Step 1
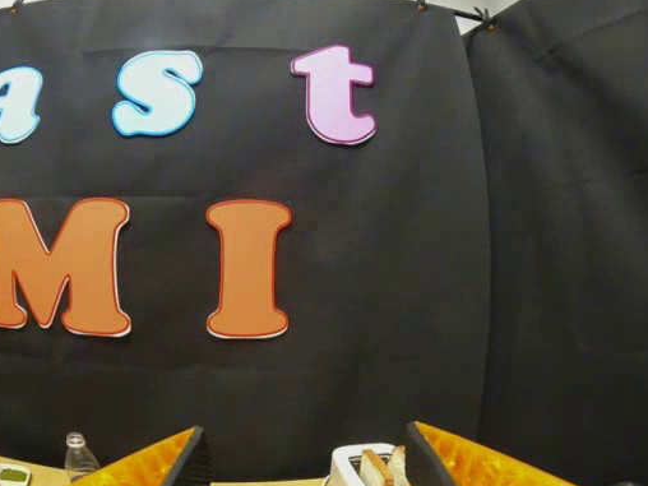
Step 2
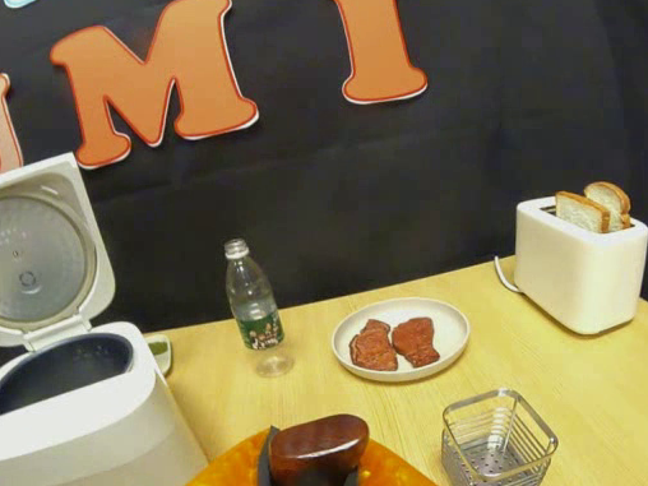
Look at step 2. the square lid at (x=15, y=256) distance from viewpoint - 40.2 cm
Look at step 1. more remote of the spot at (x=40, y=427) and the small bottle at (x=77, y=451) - the spot at (x=40, y=427)
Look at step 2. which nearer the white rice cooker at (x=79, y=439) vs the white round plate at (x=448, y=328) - the white rice cooker
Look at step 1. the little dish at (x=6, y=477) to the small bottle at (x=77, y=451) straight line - 34.6 cm
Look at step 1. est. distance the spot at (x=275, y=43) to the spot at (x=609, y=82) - 74.6 cm
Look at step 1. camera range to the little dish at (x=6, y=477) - 52.0 cm
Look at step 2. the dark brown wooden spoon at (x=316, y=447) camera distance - 9.1 cm
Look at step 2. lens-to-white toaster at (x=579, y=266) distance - 44.3 cm
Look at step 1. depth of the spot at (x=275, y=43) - 84.1 cm
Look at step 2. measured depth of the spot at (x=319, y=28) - 63.9 cm
